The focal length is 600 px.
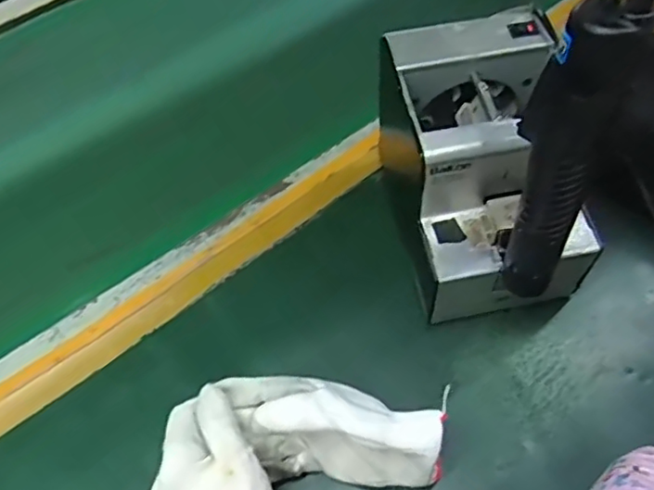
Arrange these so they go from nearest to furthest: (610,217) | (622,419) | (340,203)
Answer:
(622,419) → (610,217) → (340,203)

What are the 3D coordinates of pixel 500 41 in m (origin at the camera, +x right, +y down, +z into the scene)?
(0.124, -0.144, 0.432)

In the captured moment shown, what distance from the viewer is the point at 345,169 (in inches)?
22.27

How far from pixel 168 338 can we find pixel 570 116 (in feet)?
1.156

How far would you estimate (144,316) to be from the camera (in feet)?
1.660

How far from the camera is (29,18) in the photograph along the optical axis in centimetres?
72.9

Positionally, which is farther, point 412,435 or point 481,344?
point 481,344

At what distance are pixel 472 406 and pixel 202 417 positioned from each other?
19.9 cm

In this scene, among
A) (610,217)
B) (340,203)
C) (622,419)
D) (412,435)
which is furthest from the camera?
(340,203)

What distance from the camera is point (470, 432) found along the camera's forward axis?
17.24 inches

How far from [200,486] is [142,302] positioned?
7.51 inches

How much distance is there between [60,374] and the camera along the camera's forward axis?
0.491 meters

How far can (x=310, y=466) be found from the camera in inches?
16.41

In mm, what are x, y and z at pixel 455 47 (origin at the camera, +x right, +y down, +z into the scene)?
(94, -142, 442)

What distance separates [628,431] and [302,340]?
0.263 m

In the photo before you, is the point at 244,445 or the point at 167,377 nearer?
the point at 244,445

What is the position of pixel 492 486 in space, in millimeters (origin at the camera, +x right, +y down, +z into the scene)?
(119, 175, 420)

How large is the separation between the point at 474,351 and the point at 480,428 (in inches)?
2.38

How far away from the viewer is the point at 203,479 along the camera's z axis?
1.217ft

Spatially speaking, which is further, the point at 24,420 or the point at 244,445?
the point at 24,420

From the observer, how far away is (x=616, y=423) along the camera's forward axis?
437 millimetres

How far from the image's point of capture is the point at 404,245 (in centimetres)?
51.3

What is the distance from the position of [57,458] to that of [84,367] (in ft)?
0.234
